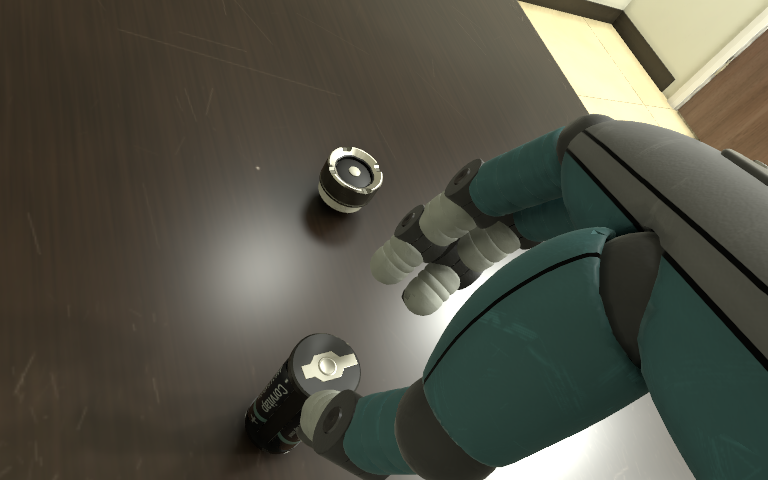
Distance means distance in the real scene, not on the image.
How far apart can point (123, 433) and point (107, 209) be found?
0.295 feet

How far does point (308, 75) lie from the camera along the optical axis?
0.334 m

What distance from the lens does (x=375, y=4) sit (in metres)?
0.410

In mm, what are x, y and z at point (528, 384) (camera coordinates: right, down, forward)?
(19, 19, 78)

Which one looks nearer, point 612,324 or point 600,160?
point 612,324

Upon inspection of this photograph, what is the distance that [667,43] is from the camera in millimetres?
2497

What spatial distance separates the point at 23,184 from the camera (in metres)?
0.222

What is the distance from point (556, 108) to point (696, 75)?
2327 millimetres

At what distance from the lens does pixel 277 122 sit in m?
0.301

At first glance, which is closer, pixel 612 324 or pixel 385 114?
pixel 612 324

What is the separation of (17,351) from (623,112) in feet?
7.767

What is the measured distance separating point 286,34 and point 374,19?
0.258ft

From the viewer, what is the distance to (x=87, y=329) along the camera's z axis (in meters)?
0.203

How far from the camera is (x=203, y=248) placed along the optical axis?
241 mm

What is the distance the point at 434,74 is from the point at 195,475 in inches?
11.50

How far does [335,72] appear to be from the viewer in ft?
1.135

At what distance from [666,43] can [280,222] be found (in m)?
2.700

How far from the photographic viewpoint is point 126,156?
0.249 meters

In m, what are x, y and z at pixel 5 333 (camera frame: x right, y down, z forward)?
(-0.124, 0.031, 0.191)

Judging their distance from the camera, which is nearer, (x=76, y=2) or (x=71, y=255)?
(x=71, y=255)

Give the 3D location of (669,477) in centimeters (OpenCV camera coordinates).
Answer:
(13.8, 11.5, 28.1)

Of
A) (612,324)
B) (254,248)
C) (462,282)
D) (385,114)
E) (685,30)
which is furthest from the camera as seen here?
(685,30)

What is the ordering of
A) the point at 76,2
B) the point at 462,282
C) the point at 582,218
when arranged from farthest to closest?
the point at 76,2 > the point at 462,282 > the point at 582,218
